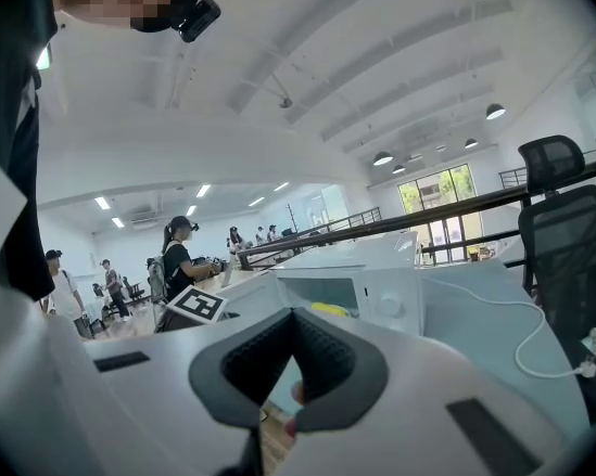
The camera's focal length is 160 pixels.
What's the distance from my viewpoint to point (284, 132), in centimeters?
348.4 centimeters
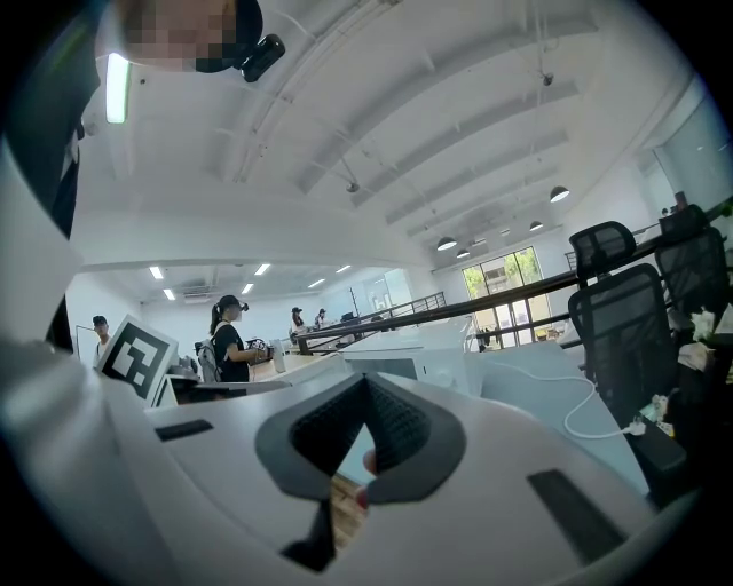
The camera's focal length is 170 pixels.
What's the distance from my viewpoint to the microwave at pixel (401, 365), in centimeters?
52.1 centimeters
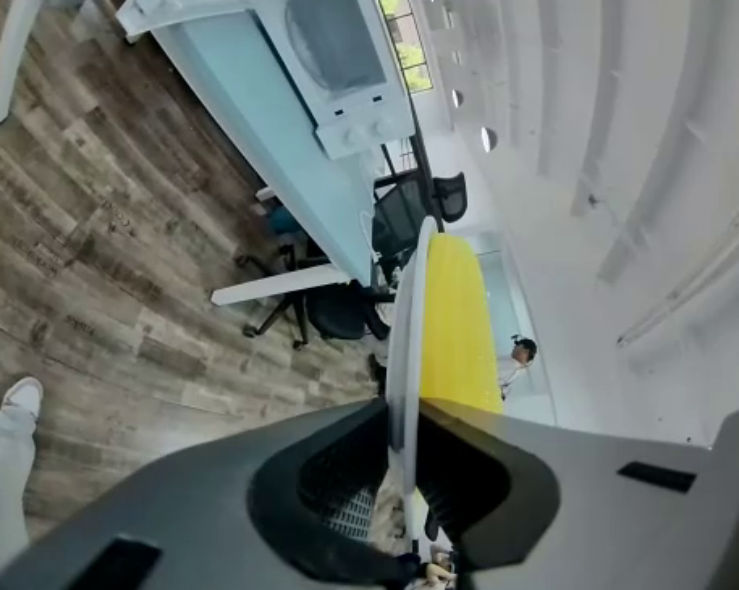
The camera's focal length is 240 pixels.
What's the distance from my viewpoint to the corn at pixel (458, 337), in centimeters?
11.0 centimeters
